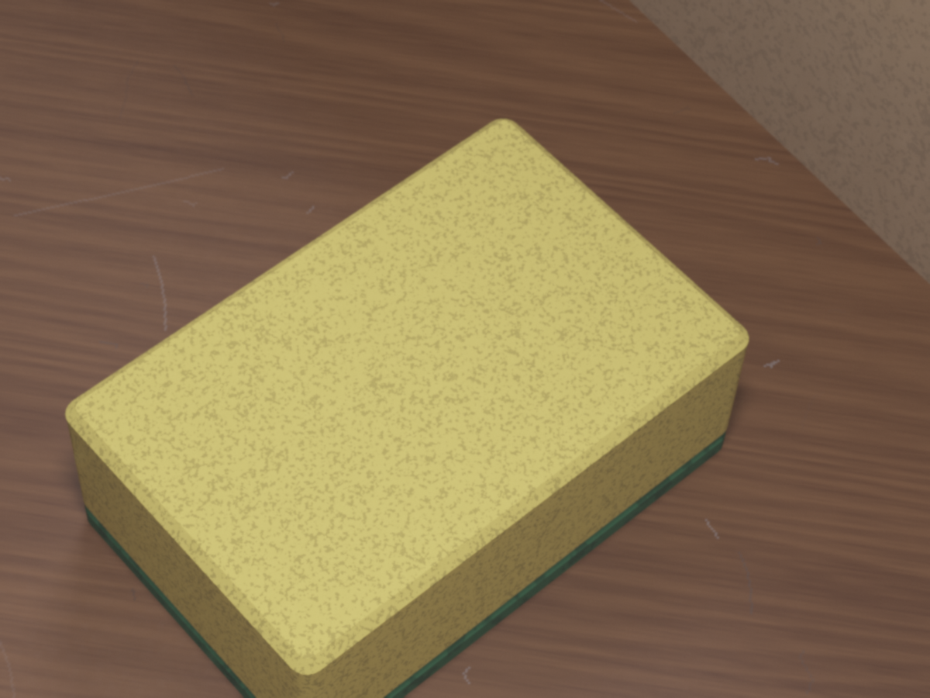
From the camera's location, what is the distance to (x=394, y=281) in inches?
17.09

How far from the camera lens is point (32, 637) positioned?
0.435 m

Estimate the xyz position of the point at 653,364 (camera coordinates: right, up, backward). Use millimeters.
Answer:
(35, -3, -426)

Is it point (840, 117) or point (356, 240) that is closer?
point (356, 240)

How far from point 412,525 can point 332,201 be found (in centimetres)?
11.1

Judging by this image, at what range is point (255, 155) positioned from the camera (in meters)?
0.501

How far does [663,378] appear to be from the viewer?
0.424m

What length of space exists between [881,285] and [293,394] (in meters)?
0.139

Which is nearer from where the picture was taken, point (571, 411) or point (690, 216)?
point (571, 411)

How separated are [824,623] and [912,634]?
1.7 cm

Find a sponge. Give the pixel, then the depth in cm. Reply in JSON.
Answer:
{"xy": [407, 425], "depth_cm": 41.7}

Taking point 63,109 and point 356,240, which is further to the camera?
point 63,109

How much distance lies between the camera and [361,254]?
437mm

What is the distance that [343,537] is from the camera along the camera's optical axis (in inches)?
15.88

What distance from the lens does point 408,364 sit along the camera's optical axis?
424 mm

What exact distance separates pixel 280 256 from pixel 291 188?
18 mm

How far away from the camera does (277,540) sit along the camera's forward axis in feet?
1.321

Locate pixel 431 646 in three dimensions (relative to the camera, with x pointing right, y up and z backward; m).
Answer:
(-0.006, -0.054, -0.421)
